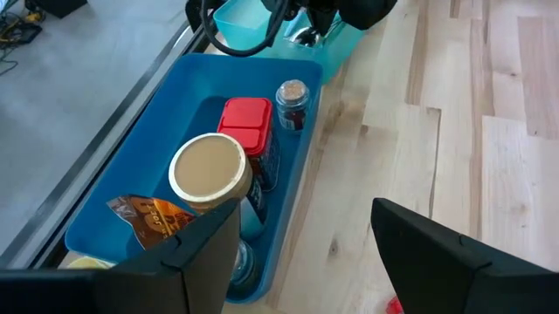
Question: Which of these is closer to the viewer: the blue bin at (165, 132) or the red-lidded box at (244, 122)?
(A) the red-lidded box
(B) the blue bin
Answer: (A)

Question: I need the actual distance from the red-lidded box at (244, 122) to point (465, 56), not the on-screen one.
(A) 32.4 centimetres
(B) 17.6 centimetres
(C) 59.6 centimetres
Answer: (A)

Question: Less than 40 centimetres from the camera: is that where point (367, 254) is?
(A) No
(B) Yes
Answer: (B)

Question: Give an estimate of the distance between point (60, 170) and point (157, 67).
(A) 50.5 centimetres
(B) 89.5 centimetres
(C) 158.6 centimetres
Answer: (B)

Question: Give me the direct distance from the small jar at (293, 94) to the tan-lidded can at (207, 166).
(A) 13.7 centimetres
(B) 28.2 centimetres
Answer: (A)

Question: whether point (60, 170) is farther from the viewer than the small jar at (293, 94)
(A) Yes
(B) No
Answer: (A)

